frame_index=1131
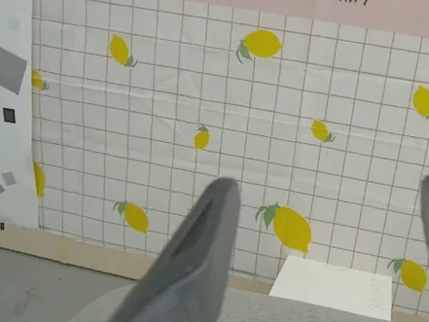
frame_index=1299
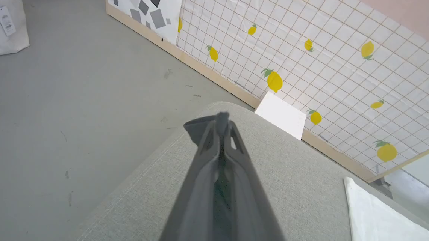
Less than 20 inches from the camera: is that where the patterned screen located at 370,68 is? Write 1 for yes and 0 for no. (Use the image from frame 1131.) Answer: 0
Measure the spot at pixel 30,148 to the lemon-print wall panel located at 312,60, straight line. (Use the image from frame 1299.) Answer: Taking depth into account, the spot at pixel 30,148 and the lemon-print wall panel located at 312,60 are 42.4 inches apart.
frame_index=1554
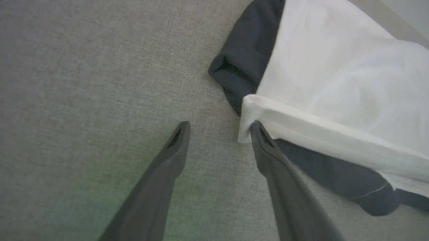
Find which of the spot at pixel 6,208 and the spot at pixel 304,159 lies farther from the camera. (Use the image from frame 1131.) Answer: Comparing the spot at pixel 304,159 and the spot at pixel 6,208, the more distant object is the spot at pixel 6,208.
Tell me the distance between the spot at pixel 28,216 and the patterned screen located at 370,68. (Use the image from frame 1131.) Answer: Measured in 3D, the distance from the spot at pixel 28,216 to the patterned screen located at 370,68 is 33.0 inches.
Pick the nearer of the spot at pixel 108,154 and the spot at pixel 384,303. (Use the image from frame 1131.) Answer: Of the spot at pixel 108,154 and the spot at pixel 384,303, the camera is closer to the spot at pixel 384,303.
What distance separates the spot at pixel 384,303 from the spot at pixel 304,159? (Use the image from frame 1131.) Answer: The vector from the spot at pixel 384,303 to the spot at pixel 304,159 has a length of 12.1 inches.
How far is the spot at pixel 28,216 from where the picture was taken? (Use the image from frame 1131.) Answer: The spot at pixel 28,216 lies at roughly 46.9 inches from the camera.
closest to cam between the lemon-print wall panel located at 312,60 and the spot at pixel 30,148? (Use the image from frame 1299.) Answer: Comparing how far the lemon-print wall panel located at 312,60 and the spot at pixel 30,148 are from the camera, the nearer is the spot at pixel 30,148.
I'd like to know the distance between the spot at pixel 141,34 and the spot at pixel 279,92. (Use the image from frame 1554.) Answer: The direct distance between the spot at pixel 141,34 and the spot at pixel 279,92 works out to 4.7 inches.
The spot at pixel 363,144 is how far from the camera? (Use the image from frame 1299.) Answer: The spot at pixel 363,144 lies at roughly 33.1 inches from the camera.
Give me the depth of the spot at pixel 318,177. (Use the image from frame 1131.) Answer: Along the camera's viewing axis, the spot at pixel 318,177 is 36.4 inches out.
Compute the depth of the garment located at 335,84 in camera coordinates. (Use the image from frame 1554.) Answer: Relative to the camera, the garment located at 335,84 sits at a depth of 6.5 inches.
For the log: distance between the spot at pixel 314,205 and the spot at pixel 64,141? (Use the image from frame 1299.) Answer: The 3D distance between the spot at pixel 314,205 and the spot at pixel 64,141 comes to 30.1 inches.
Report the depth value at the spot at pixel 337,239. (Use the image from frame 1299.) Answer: Relative to the camera, the spot at pixel 337,239 sits at a depth of 11.9 inches.
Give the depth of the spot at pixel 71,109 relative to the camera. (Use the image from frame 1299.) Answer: The picture puts the spot at pixel 71,109 at a depth of 28.2 inches.
